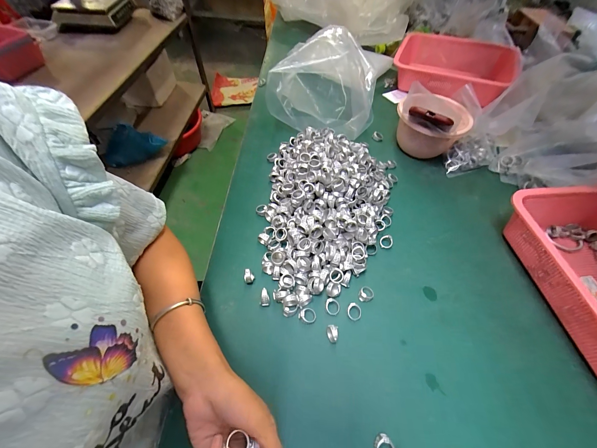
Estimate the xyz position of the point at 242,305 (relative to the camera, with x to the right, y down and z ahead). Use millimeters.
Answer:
(-80, 117, 365)

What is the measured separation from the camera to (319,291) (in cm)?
36.2

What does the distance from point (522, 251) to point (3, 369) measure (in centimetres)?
60.5

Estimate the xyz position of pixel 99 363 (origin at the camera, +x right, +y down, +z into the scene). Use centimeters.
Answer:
(-13.3, 9.3, 17.0)

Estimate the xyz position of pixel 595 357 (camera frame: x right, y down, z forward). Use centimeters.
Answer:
(39.5, 17.8, 33.9)

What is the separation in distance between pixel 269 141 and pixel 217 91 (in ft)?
6.063

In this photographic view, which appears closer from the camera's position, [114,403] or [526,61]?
[114,403]

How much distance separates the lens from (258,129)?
597 millimetres

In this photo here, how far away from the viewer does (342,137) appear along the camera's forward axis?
54.8 centimetres

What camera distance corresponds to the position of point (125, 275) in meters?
0.211

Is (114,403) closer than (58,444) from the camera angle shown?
No

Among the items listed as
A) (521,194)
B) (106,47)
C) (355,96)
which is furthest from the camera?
(106,47)

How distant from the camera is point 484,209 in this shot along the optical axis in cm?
50.1

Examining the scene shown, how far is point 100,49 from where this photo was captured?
3.796ft

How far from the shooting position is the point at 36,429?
0.143 meters

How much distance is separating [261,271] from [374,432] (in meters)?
0.243

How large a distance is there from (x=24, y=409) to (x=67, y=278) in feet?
0.239

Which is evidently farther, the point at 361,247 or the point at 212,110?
the point at 212,110

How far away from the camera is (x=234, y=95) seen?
1963mm

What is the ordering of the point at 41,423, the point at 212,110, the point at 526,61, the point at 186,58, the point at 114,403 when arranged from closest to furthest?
the point at 41,423, the point at 114,403, the point at 526,61, the point at 212,110, the point at 186,58

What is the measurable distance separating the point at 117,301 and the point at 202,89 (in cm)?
186.2

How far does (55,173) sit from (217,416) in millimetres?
244

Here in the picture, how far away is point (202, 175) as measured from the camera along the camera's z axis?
1.506 meters
